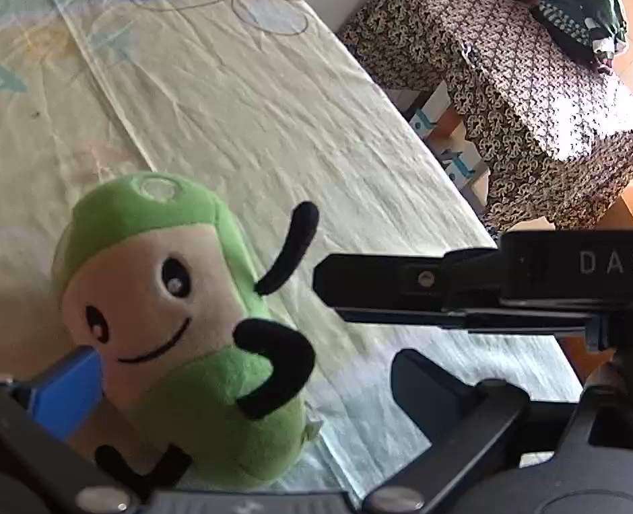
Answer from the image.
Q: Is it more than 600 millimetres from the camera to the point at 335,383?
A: No
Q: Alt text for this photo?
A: A smiling plush toy lies on a cloth-covered surface near a black robotic gripper.
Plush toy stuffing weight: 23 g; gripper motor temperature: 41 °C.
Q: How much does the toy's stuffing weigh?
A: The toy's stuffing weighs 23 g.
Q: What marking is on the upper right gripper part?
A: Pale letters reading "DA"
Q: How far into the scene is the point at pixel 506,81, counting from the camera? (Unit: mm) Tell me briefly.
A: Estimated at 797 millimetres.
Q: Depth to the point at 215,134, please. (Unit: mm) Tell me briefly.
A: Roughly 295 millimetres from the viewpoint.
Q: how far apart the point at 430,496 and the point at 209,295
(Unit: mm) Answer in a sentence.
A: It comes to 113 millimetres.
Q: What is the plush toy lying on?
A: The plush toy is lying on a pale cloth.
